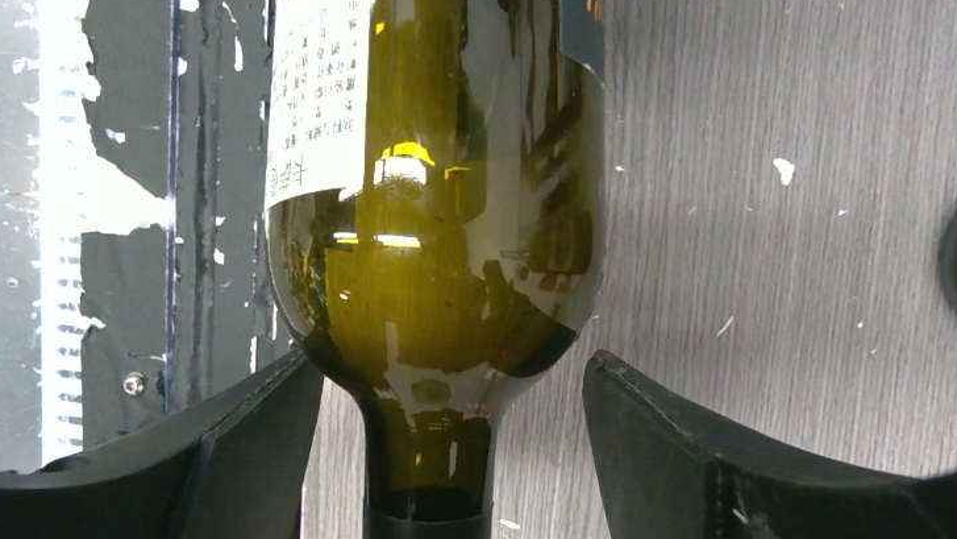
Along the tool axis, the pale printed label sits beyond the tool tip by two centimetres.
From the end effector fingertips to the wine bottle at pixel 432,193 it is six centimetres.
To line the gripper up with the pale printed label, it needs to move two centimetres left.
